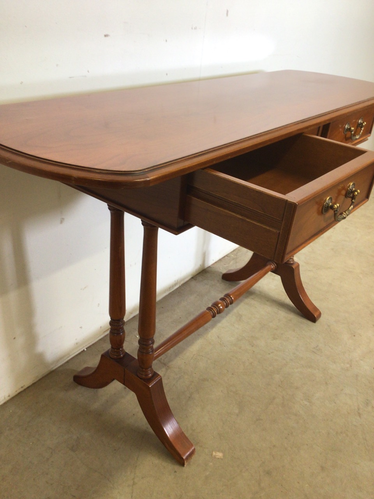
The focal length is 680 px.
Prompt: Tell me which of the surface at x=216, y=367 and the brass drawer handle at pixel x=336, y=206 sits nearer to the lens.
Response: the brass drawer handle at pixel x=336, y=206

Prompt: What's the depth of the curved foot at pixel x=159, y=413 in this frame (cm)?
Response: 155.2 centimeters

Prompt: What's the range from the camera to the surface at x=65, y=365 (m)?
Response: 1.765 meters

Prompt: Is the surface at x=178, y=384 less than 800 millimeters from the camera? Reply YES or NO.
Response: NO

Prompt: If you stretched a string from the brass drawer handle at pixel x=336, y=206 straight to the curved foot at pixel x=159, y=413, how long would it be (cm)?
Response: 62.4 centimeters

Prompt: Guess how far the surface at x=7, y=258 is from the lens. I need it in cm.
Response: 149.9 centimeters

